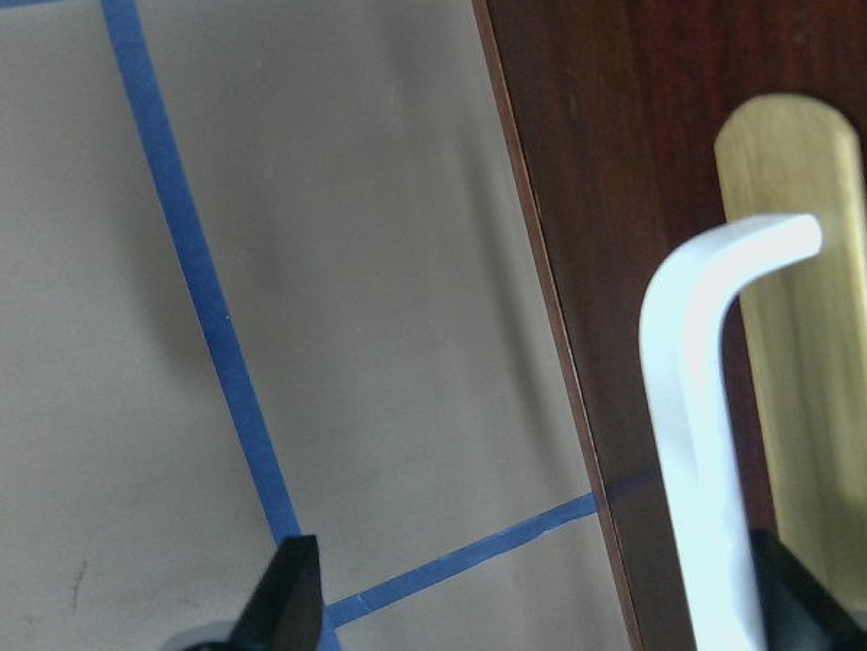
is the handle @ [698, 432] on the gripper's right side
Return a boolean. True
